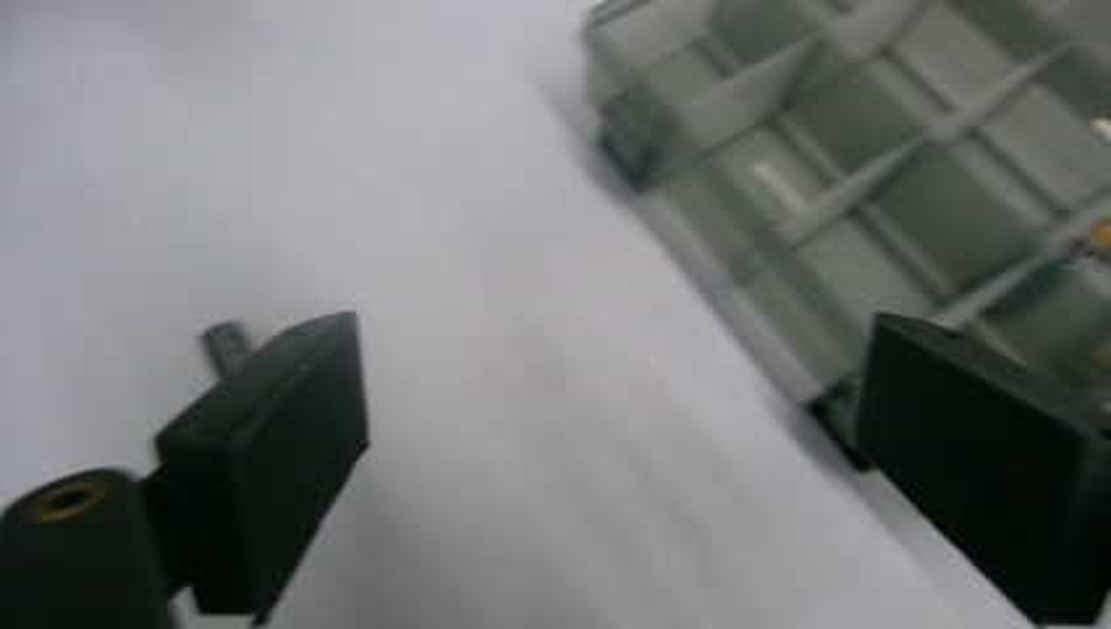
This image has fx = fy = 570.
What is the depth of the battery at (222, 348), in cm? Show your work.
Physical span ≈ 1.3 cm
Edge pixels: (209, 356), (248, 336)
Span in the image = √((248 − 209)² + (356 − 336)²) = 44 px
Depth = focal length × physical span ÷ span in the image = 570 × 1.3 ÷ 44 = 16.8 cm
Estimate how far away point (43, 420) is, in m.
0.186
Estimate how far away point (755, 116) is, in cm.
21.4
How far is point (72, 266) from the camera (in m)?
0.204
